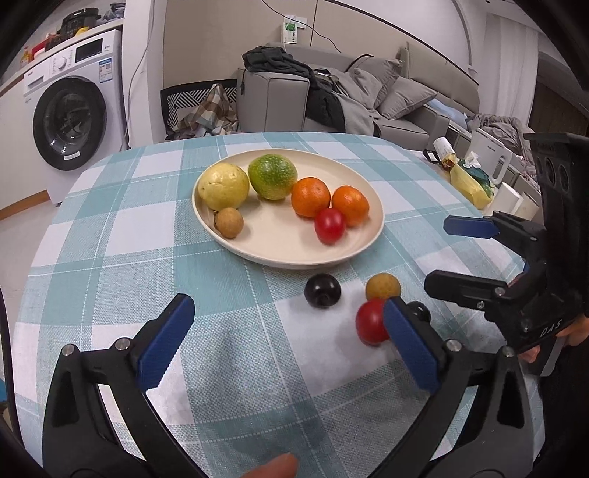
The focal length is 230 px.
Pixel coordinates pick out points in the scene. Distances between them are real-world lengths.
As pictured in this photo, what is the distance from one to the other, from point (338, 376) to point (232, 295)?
4.72 inches

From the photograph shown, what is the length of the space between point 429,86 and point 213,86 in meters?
2.497

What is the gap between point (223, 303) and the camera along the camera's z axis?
0.635 feet

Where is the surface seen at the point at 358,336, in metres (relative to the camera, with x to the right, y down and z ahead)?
(0.063, 0.096, 0.182)

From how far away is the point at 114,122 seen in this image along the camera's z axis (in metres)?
0.924

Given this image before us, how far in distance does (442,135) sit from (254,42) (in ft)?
6.016

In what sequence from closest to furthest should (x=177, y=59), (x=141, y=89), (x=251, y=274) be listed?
(x=251, y=274)
(x=141, y=89)
(x=177, y=59)

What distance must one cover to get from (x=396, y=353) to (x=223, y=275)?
184mm

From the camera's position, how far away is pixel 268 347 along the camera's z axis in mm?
169

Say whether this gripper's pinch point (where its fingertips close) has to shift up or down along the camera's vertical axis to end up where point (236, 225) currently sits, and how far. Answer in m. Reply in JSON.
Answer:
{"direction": "up", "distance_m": 0.040}

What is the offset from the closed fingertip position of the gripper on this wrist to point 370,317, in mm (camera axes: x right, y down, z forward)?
(66, 34, 33)

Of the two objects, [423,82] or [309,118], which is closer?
[309,118]

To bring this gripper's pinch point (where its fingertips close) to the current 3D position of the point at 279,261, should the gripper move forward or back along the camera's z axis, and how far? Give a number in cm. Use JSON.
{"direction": "forward", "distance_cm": 6.3}

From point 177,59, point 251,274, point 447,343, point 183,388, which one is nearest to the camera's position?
point 447,343

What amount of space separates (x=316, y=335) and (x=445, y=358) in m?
0.136

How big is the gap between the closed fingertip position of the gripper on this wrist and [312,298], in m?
0.069

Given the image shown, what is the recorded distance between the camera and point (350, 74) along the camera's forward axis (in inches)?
57.69

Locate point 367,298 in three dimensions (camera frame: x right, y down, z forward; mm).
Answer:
(77, 65, 203)

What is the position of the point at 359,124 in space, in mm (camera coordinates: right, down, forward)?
(421, -632, 1190)

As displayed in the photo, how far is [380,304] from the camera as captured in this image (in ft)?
0.552

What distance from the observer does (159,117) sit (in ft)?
4.535

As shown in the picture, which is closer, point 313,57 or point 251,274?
point 251,274

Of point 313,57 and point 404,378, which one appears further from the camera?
point 313,57

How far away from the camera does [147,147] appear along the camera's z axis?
42.1 centimetres

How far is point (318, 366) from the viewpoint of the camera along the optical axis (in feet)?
0.525

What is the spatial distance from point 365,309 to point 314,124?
120.0cm

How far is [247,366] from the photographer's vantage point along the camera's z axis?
0.507ft
